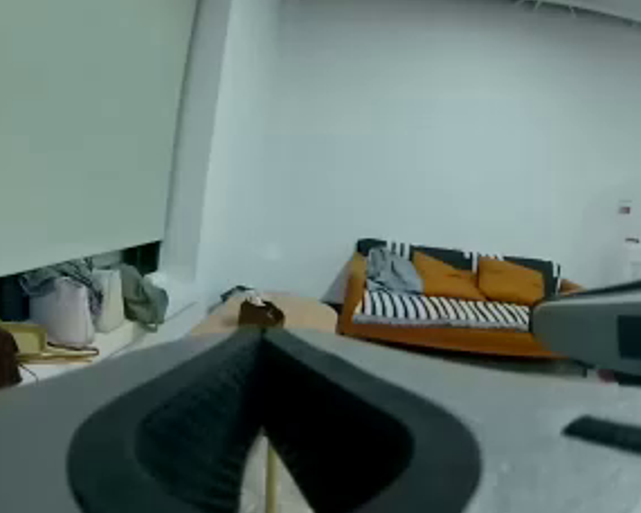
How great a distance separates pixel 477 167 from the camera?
2.54 meters

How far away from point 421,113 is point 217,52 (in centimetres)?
165.9

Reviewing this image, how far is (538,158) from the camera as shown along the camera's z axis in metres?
2.48

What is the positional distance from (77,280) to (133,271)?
0.40 metres

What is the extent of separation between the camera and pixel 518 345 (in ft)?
6.73

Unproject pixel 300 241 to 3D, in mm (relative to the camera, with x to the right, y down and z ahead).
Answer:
(-162, -115, 2788)

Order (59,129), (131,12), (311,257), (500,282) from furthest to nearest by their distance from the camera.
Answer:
(311,257) > (500,282) > (131,12) > (59,129)

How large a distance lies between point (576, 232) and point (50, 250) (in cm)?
347.1

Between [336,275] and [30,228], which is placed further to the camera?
[336,275]

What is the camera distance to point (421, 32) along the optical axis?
2307 mm

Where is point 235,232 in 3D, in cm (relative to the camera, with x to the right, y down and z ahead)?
(-57.3, -14.8, 224.8)

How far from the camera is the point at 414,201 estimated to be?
103.75 inches

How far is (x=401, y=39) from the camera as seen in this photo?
2.33 metres

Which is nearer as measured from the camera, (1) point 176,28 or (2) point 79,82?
(2) point 79,82

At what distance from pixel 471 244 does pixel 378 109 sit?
1289 millimetres

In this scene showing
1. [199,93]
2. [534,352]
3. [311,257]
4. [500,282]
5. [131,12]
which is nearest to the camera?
[131,12]

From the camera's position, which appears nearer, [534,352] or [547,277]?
[534,352]

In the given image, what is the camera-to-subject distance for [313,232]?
276.3cm

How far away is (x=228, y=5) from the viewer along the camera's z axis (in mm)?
1439

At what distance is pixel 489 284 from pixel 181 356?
2.60 metres

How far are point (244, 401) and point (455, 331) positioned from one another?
2.17 meters

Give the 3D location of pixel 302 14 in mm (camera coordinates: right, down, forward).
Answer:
(-93, -1978, 2332)

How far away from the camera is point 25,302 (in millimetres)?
967
